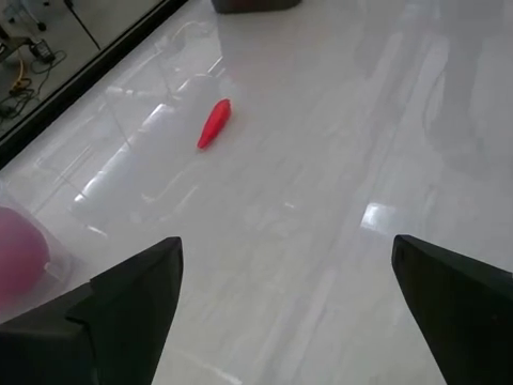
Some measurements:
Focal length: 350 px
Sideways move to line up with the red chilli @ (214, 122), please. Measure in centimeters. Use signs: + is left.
4.8
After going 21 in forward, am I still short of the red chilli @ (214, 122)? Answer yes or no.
no
